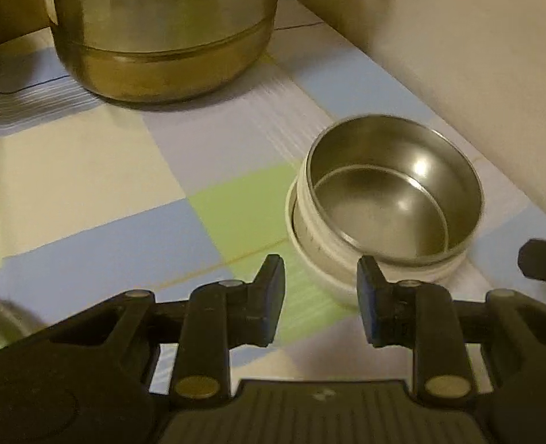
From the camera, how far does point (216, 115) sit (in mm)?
422

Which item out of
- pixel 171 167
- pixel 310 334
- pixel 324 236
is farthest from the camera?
pixel 171 167

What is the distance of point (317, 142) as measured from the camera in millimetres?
261

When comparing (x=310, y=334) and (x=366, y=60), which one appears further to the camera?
(x=366, y=60)

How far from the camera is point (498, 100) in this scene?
0.389 metres

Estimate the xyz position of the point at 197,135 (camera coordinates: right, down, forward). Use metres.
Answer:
(-0.073, -0.081, 0.404)

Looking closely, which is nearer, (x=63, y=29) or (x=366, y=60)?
(x=63, y=29)

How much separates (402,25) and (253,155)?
252mm

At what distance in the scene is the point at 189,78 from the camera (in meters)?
0.389

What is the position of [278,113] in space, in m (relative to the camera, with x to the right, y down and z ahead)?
(0.004, -0.111, 0.433)

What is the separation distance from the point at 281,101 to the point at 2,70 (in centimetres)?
35.6

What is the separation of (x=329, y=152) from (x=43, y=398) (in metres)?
0.244

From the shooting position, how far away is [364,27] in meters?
0.515

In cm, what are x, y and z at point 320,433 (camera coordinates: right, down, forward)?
(0.6, 3.0, 5.6)

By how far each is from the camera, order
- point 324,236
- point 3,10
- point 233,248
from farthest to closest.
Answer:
1. point 3,10
2. point 233,248
3. point 324,236

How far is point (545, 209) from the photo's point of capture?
0.386 m

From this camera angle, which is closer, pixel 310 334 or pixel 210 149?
pixel 310 334

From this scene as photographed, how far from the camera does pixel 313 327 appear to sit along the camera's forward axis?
30.1cm

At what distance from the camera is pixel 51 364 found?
0.068 m

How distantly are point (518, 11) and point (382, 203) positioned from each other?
0.787ft

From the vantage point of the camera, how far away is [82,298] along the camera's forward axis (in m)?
0.295

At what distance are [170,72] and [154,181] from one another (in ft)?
0.336

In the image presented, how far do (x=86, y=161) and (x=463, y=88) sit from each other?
399 mm
